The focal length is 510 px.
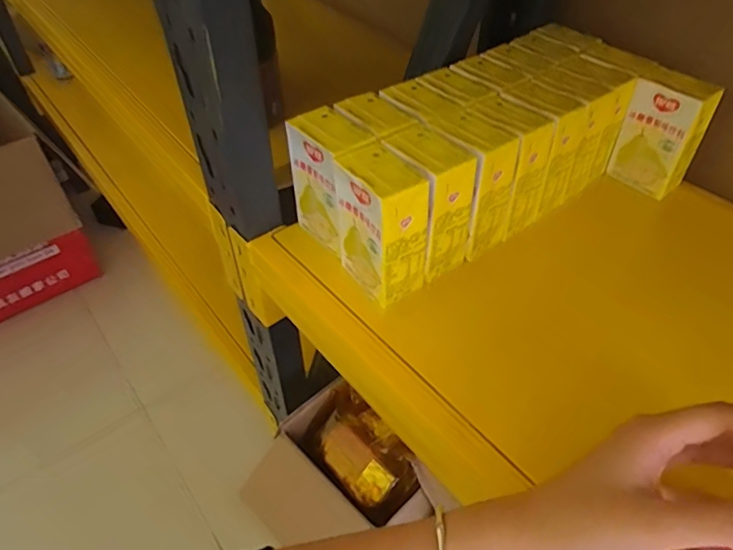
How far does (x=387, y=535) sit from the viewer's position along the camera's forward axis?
0.275m

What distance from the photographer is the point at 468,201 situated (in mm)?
393

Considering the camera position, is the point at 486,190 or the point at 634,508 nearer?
the point at 634,508

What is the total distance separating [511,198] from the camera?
1.399 ft

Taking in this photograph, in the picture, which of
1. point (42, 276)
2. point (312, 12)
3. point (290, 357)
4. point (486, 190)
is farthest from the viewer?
point (42, 276)

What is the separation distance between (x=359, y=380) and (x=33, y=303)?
1102mm

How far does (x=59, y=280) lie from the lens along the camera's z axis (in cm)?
132.6

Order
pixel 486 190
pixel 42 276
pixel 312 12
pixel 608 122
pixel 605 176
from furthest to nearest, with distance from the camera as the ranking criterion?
pixel 42 276 > pixel 312 12 > pixel 605 176 > pixel 608 122 > pixel 486 190

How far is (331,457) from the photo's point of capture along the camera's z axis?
0.556 metres

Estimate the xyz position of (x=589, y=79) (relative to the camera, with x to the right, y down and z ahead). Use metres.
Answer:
(0.206, -0.180, 0.465)

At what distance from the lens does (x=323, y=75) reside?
1.084 metres

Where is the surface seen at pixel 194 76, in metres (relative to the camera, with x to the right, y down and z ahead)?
(-0.129, -0.150, 0.393)

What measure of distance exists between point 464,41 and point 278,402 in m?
0.502

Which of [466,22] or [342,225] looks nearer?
[342,225]

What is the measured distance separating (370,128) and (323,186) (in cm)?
5.9

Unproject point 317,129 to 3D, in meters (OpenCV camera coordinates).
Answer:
(-0.037, -0.110, 0.390)

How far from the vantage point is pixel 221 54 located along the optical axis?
36.2 centimetres

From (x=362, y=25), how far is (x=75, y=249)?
34.47 inches

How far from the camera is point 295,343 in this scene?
59.0 cm

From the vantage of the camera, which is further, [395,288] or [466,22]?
[466,22]

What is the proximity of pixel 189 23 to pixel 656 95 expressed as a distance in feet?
1.308

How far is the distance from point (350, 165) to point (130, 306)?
1.281 metres

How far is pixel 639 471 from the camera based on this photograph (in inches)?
9.51
